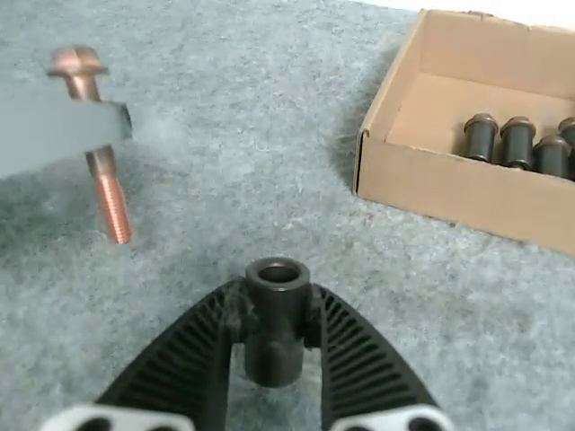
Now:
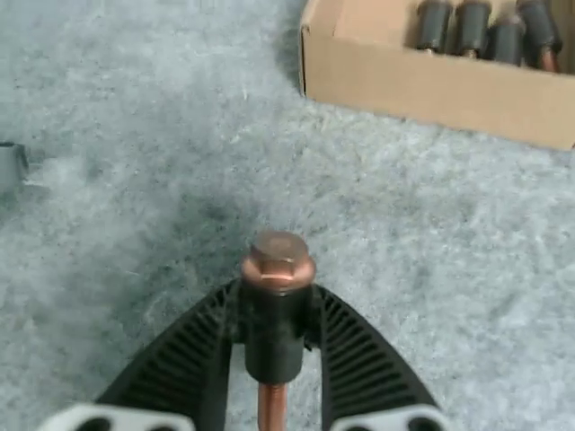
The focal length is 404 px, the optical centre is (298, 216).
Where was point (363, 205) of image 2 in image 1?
[413, 302]
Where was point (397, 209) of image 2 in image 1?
[449, 311]
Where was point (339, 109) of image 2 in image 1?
[388, 209]
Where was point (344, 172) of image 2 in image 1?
[393, 269]
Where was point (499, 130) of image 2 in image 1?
[551, 243]
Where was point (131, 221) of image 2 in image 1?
[177, 295]
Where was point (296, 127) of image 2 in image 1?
[346, 221]
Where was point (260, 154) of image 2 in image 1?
[309, 243]
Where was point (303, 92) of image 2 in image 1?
[354, 190]
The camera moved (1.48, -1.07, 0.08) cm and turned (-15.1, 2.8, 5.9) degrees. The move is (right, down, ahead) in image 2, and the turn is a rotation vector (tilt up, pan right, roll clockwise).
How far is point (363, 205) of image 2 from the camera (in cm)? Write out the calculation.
Same point in image 1: (413, 302)
Lens distortion: small
Without the rotation = (413, 302) rotated by (15.1, -2.8, -5.9) degrees = (393, 183)
Parallax in x = 393 - 363 = 30 px
Pixels from centre = 393 - 298 = 95 px
Depth = (focal length * move right - pixels from centre * move ahead) / parallax = (404 * 1.48 - 95 * 0.08) / 30 = (597.92 - 7.6) / 30 = 590.32 / 30 = 19.7 cm
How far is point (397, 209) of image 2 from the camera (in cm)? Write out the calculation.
Same point in image 1: (449, 311)
Lens distortion: small
Without the rotation = (449, 311) rotated by (15.1, -2.8, -5.9) degrees = (427, 188)
Parallax in x = 427 - 397 = 30 px
Pixels from centre = 427 - 298 = 129 px
Depth = (focal length * move right - pixels from centre * move ahead) / parallax = (404 * 1.48 - 129 * 0.08) / 30 = (597.92 - 10.32) / 30 = 587.6 / 30 = 19.6 cm
